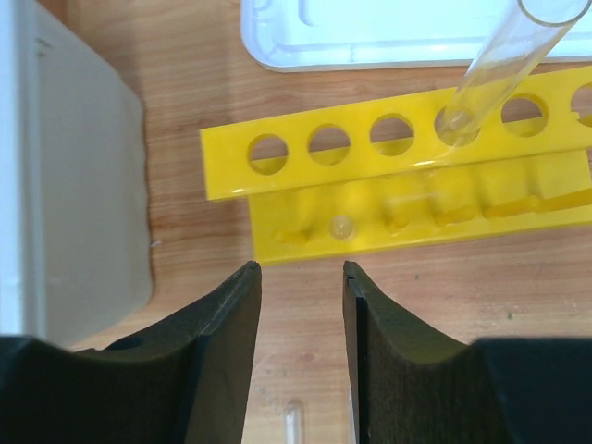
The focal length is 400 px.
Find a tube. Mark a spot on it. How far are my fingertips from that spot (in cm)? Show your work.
Where the fingertips would meet: pixel (301, 272), depth ≈ 14.9 cm
Tube: pixel (537, 22), depth ≈ 10.7 cm
Forward = object depth - fingertip depth = 10.7 - 14.9 = -4.2 cm
Right of the fingertips ≈ 6.6 cm
Down from the fingertips ≈ -7.3 cm
Total distance = √(forward² + right² + down²) = √((-4.2)² + 6.6² + (-7.3)²) = 10.7 cm
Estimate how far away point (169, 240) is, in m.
0.30
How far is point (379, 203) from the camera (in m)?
0.27
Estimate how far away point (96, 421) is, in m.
0.04
